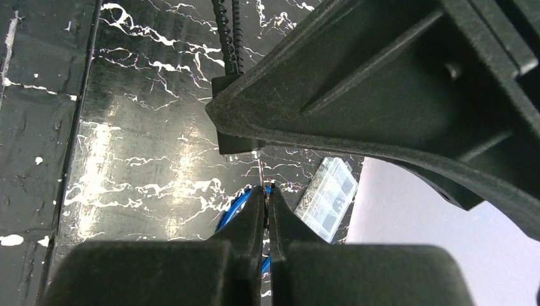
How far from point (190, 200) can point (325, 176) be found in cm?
32.5

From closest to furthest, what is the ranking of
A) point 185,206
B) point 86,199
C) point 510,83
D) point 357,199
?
1. point 510,83
2. point 86,199
3. point 185,206
4. point 357,199

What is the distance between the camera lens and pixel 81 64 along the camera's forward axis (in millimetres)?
313

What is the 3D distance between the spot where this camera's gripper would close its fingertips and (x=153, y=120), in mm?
285

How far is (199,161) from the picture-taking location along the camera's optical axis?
1.432ft

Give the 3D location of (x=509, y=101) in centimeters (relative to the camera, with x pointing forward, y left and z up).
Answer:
(7.1, -6.2, 1.4)

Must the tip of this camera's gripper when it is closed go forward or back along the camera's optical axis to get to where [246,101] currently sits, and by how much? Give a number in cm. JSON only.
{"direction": "back", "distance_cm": 5.0}

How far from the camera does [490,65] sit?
0.230ft

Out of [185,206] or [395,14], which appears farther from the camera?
[185,206]

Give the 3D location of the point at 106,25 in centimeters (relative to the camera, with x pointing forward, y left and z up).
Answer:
(32.0, 19.3, 15.3)

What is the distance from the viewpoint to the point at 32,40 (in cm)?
28.1

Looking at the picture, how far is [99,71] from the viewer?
0.32m

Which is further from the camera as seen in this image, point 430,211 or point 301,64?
point 430,211

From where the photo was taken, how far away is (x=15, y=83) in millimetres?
277

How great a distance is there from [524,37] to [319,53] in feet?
0.18

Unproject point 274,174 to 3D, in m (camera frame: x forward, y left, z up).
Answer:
(0.560, -0.009, -0.039)

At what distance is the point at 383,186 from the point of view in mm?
786

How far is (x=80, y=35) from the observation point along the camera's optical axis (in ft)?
1.01

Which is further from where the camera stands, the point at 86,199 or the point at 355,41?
the point at 86,199

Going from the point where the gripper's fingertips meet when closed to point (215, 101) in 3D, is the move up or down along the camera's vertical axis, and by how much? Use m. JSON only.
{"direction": "up", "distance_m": 0.039}

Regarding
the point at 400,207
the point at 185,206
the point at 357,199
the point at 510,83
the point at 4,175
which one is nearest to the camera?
the point at 510,83

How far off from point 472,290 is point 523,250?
136 millimetres

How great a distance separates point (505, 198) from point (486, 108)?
26 millimetres

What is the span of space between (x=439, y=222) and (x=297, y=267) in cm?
77.8

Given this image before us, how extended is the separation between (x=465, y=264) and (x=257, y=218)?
73.3 centimetres

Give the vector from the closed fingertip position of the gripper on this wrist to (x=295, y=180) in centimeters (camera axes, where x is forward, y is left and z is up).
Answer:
(45.8, -5.7, -3.5)

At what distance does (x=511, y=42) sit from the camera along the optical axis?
0.226 feet
